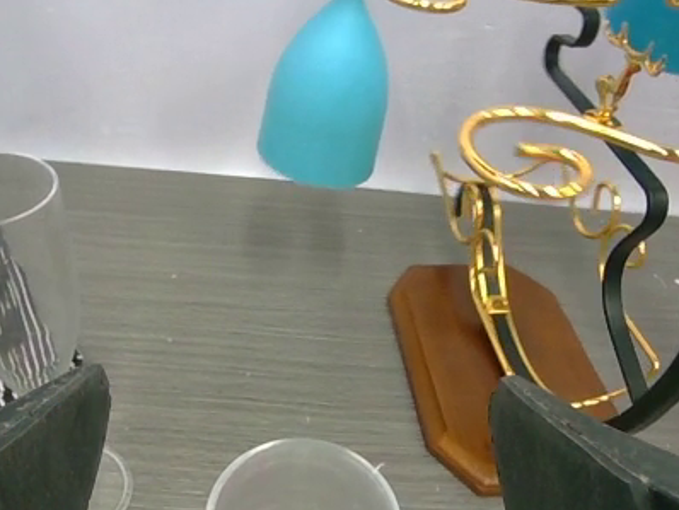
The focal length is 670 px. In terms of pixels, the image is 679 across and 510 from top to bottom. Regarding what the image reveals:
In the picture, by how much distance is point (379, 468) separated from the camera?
412 millimetres

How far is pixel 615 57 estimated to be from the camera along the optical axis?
61.8cm

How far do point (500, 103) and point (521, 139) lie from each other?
1.77 inches

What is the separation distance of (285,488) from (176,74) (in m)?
0.499

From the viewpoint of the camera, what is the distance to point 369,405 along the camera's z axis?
0.452m

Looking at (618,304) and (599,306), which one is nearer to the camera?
(618,304)

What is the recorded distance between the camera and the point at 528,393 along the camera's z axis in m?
0.131

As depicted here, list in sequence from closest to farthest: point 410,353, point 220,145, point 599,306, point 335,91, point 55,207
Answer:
point 55,207
point 335,91
point 410,353
point 599,306
point 220,145

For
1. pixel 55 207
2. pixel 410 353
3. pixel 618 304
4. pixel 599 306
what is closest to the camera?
pixel 55 207

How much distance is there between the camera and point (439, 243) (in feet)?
1.998

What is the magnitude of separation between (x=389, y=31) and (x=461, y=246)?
19.9 cm

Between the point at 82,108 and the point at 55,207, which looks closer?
the point at 55,207

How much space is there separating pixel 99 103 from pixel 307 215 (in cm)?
22.8

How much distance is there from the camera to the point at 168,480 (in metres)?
0.387

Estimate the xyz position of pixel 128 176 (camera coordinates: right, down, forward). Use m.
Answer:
(-0.203, -0.075, 0.644)

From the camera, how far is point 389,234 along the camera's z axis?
61.3cm

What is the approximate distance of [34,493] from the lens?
105 mm

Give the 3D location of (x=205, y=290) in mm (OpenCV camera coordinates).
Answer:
(-106, 29, 525)

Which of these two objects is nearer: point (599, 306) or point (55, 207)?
point (55, 207)

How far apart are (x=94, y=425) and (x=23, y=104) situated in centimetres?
59.4

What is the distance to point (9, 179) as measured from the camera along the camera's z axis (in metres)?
0.269

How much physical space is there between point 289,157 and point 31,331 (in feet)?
0.679

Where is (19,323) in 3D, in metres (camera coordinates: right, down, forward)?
(-0.129, 0.027, 0.261)
